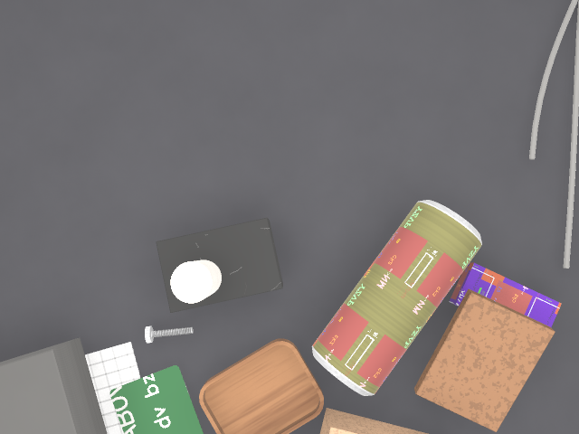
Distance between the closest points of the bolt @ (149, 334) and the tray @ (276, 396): 3.5cm
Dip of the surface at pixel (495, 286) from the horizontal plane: 0 degrees
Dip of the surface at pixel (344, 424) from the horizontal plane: 90 degrees
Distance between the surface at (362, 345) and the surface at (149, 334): 15.3cm
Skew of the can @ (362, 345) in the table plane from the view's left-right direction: 53 degrees
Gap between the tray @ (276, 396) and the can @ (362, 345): 1.1cm
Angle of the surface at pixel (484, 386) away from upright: 77 degrees
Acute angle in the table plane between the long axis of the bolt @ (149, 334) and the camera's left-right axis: 6 degrees
